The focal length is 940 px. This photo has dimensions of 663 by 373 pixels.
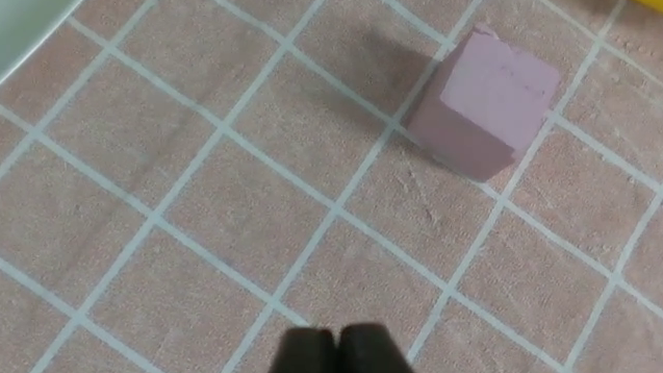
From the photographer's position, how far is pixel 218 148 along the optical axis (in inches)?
12.82

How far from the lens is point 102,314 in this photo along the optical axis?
30.0cm

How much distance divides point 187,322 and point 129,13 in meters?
0.112

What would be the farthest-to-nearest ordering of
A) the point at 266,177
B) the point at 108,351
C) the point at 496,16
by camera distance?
the point at 496,16 → the point at 266,177 → the point at 108,351

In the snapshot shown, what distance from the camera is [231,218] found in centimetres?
32.0

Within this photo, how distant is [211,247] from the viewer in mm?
315

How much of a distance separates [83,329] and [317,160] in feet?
0.322

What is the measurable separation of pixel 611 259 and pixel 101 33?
20.1 cm

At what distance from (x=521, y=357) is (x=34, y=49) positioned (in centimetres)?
19.4

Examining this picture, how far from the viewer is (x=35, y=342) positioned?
11.50 inches

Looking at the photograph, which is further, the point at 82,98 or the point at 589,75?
the point at 589,75

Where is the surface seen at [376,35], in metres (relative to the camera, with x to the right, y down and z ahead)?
(0.017, -0.056, 0.353)

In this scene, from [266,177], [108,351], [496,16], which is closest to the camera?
[108,351]

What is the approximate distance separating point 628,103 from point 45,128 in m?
0.219

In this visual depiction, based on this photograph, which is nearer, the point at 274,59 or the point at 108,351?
the point at 108,351

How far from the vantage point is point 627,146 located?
365mm

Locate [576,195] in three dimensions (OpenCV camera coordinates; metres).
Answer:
(0.090, 0.003, 0.354)

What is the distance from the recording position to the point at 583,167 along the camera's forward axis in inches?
14.11

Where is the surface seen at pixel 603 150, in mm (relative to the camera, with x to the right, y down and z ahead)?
(103, -14, 362)

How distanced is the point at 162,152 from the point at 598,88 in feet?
0.559

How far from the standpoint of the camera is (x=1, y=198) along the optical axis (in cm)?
30.2

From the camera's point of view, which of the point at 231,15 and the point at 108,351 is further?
the point at 231,15

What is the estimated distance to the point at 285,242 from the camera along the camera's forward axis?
0.322 m
